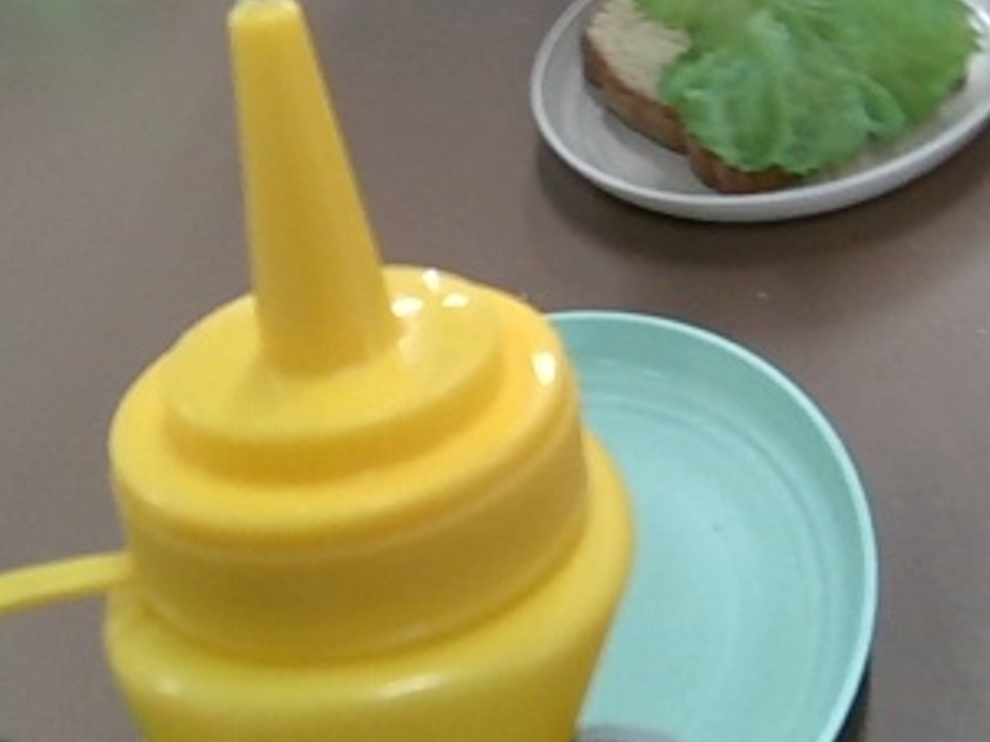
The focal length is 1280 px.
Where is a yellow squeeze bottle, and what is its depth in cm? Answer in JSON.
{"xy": [377, 516], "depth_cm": 8.7}
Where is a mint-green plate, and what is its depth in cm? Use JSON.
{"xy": [737, 654], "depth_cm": 33.9}
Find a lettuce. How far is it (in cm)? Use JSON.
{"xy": [810, 64], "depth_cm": 47.2}
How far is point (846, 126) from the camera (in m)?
0.46
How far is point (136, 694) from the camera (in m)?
0.09
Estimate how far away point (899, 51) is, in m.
0.47
